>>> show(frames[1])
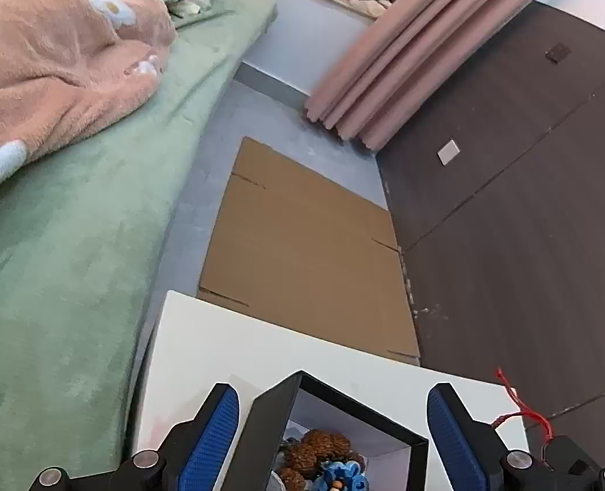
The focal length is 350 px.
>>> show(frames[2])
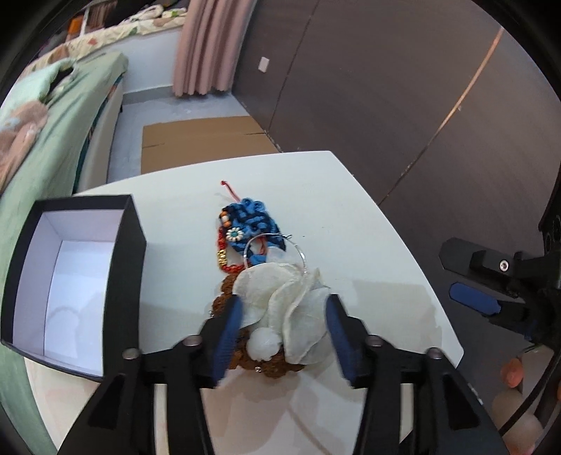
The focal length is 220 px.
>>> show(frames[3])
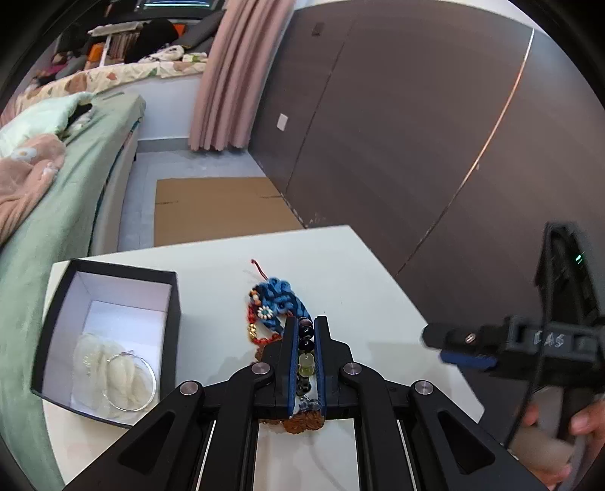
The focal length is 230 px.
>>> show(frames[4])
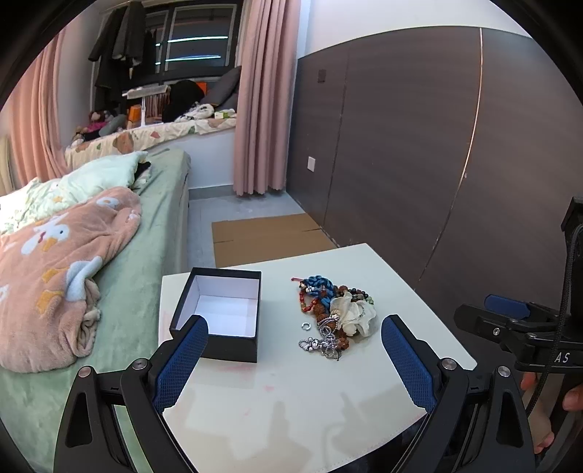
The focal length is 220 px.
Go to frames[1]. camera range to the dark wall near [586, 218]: 67 centimetres.
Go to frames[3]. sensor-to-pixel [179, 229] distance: 84 centimetres.
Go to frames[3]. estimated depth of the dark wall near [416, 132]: 55 centimetres.
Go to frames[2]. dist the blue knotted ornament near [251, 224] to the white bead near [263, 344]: 10 centimetres.
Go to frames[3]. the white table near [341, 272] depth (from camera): 30 centimetres.
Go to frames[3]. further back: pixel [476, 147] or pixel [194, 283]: Pixel [476, 147].
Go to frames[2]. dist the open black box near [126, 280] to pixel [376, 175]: 69 centimetres.
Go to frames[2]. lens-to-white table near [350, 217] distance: 25 centimetres.
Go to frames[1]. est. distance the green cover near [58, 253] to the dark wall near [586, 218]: 98 centimetres.
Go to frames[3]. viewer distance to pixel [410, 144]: 58 centimetres.
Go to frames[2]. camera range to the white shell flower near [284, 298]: 11 centimetres.
